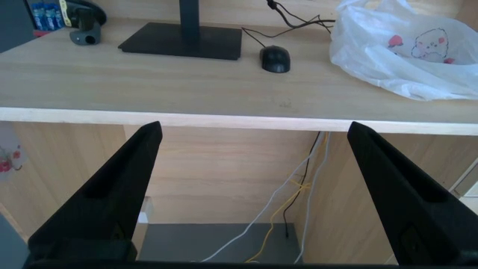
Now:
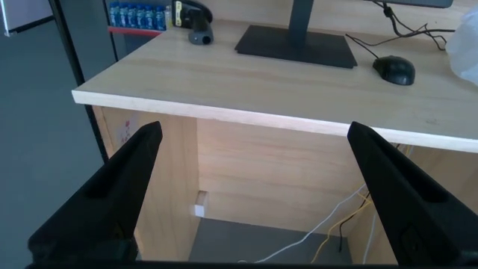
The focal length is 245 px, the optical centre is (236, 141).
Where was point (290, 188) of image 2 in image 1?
[229, 183]
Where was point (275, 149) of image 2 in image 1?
[207, 145]
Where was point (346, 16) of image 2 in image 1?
[250, 10]
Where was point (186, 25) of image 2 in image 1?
[74, 25]
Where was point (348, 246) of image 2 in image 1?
[295, 231]
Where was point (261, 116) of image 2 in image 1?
[105, 113]
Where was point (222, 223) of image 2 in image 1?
[169, 225]
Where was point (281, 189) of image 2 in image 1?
[221, 184]
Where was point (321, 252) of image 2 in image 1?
[268, 241]
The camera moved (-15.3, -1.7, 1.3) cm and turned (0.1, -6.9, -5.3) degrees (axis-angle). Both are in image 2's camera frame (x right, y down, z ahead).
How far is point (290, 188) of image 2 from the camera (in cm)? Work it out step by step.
Match in image 1: (229, 183)
Lens distortion: small
Corrected for the turn = (229, 183) rotated by (-0.1, 6.9, 5.3) degrees = (255, 184)
Shift in x = 255 - 290 = -35 px
Pixels from centre = 255 - 236 = 19 px
Depth = (focal length * move right - pixels from centre * move ahead) / shift = (245 * (-15.3) - 19 * 1.3) / (-35) = (-3748.5 - 24.7) / (-35) = -3773.2 / (-35) = 107.8 cm
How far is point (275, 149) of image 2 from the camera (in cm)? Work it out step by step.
Match in image 1: (207, 145)
Lens distortion: small
Corrected for the turn = (207, 145) rotated by (-0.1, 6.9, 5.3) degrees = (236, 144)
Shift in x = 236 - 275 = -39 px
Pixels from centre = 236 - 236 = 0 px
Depth = (focal length * move right - pixels from centre * move ahead) / shift = (245 * (-15.3) - 0 * 1.3) / (-39) = (-3748.5 - 0) / (-39) = -3748.5 / (-39) = 96.1 cm
